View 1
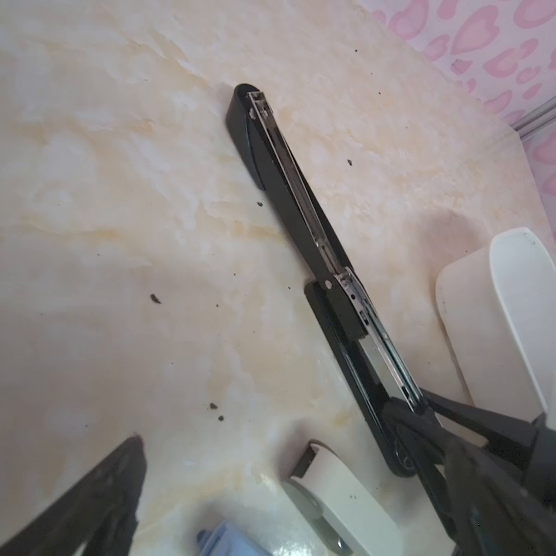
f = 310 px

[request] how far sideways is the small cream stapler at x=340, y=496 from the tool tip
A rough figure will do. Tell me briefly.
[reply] Maybe 0.03 meters right.
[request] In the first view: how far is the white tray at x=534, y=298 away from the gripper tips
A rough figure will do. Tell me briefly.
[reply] The fingertips are 0.40 meters from the white tray at x=534, y=298.
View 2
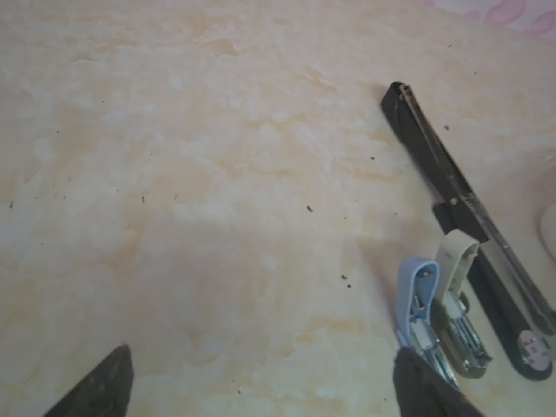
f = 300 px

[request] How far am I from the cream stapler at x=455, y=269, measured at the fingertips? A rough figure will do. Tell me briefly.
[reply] Roughly 0.19 meters.
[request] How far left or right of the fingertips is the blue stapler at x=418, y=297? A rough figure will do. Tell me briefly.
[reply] 0.12 meters right, more or less.
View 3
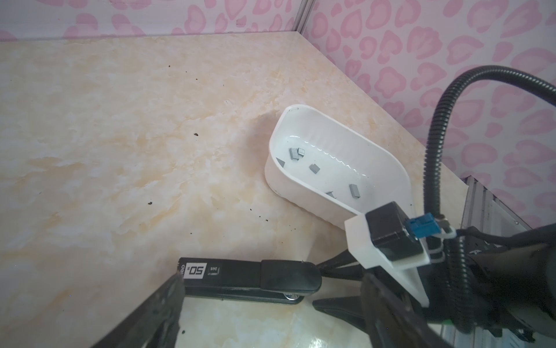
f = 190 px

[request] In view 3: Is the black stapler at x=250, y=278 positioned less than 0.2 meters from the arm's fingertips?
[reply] Yes
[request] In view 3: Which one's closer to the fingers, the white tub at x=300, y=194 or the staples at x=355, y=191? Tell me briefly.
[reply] The white tub, it's closer.
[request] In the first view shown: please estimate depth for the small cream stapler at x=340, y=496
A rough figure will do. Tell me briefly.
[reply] I'd say 0.16 meters.
